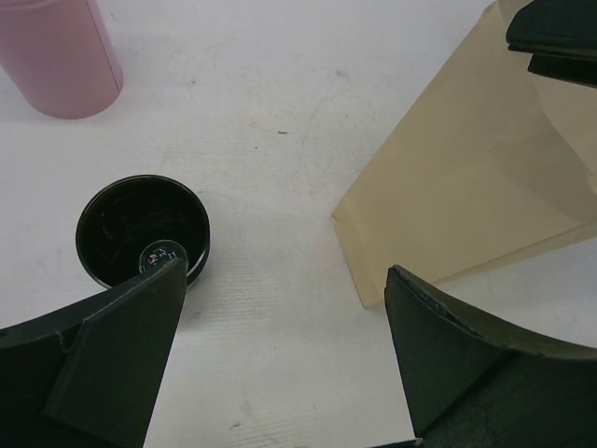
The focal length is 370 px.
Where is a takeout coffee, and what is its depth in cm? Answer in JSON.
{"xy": [142, 228], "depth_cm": 32.0}
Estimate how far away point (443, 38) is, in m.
0.551
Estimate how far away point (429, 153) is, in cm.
23.6
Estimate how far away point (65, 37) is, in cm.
31.4
